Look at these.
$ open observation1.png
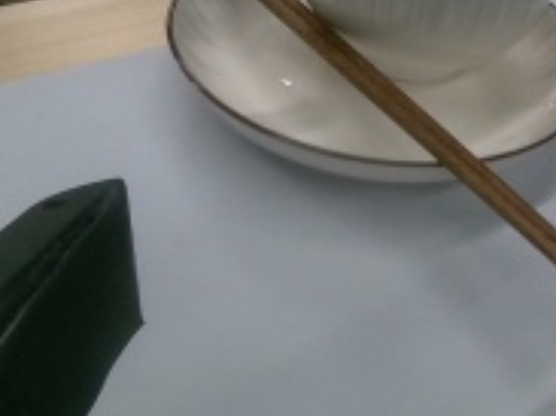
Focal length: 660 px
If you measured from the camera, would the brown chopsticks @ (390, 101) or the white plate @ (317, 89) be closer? brown chopsticks
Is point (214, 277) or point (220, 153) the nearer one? point (214, 277)
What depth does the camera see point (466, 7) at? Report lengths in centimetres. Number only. 22.8
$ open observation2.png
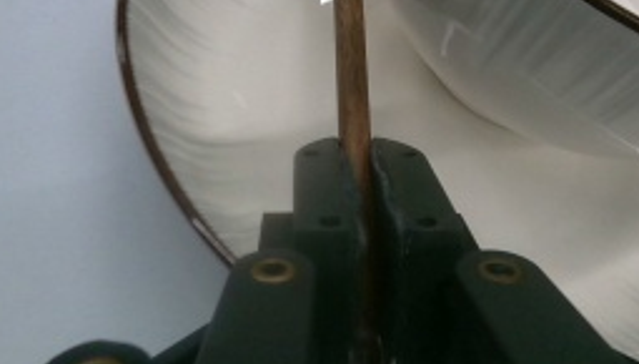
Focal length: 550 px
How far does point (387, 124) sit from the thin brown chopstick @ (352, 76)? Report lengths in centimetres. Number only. 3.1
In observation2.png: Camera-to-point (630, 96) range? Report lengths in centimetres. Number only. 9.7
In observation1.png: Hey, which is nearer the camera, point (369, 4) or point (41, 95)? point (369, 4)
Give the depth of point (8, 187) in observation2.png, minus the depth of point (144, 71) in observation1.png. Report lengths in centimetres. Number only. -17.6
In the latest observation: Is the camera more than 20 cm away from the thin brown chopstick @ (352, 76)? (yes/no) No.
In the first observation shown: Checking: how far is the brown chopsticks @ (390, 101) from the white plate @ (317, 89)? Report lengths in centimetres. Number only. 5.9
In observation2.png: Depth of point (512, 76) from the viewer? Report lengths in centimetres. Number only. 10.8
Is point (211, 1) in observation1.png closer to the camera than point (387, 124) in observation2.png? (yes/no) No.
